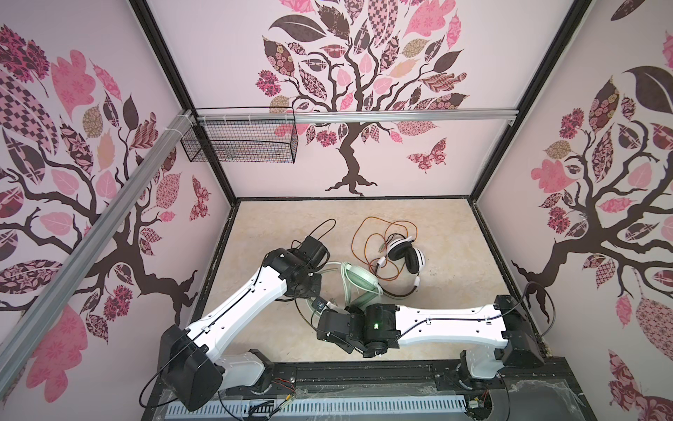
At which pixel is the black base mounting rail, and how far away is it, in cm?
(333, 378), 77.2 cm
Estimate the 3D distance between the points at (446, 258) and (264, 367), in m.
0.77
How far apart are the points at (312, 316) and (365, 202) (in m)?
0.74
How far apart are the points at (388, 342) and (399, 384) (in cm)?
38.4
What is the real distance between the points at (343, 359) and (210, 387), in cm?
45.3
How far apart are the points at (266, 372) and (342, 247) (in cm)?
53.6
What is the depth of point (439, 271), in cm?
99.4
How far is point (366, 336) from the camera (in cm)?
47.7
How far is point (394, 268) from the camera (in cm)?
99.8
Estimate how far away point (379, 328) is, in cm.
47.2
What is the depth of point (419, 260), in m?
0.92
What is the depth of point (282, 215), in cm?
116.7
